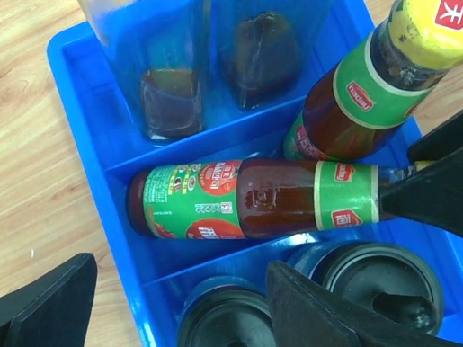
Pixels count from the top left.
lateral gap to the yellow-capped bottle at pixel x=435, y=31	right: 0.09 metres
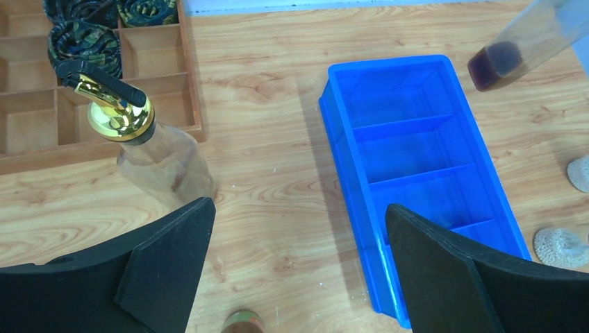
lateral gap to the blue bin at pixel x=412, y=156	right: 0.18 metres
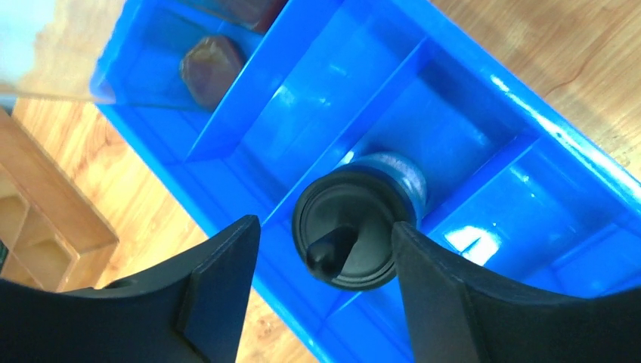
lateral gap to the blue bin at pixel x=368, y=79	right: 0.03 metres
